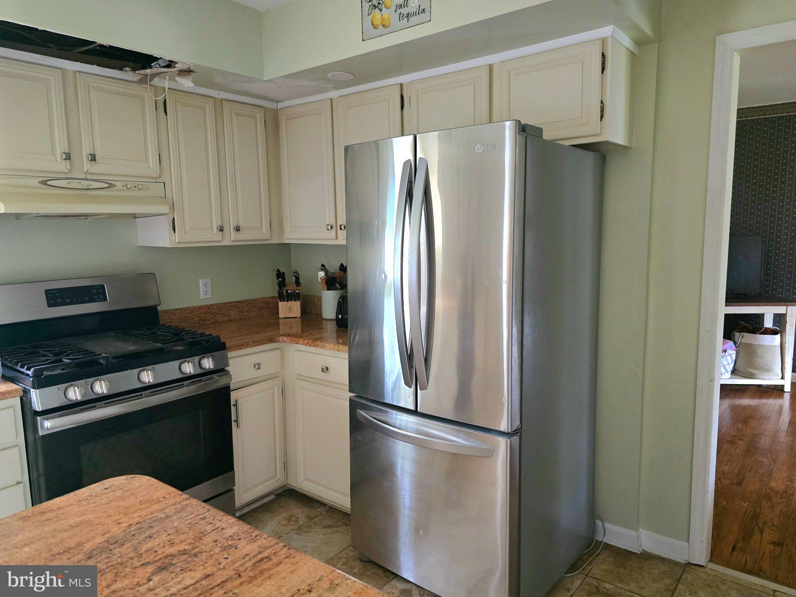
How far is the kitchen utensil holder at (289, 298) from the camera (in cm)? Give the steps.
Edge pixels: (289, 283), (289, 318)
Real size ≈ 22.1 cm
Apparent size = 318 − 283 = 35 px
Focal length ≈ 530 px
Depth = focal length × real size ÷ apparent size = 530 × 22.1 ÷ 35 = 334.7 cm
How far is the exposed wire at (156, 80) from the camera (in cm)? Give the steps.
Edge pixels: (158, 75), (158, 100)
Real size ≈ 11.3 cm
Apparent size = 100 − 75 = 25 px
Depth = focal length × real size ÷ apparent size = 530 × 11.3 ÷ 25 = 239.6 cm
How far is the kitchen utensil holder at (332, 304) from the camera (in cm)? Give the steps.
Edge pixels: (332, 290), (332, 319)
Real size ≈ 17.9 cm
Apparent size = 319 − 290 = 29 px
Depth = focal length × real size ÷ apparent size = 530 × 17.9 ÷ 29 = 327.1 cm
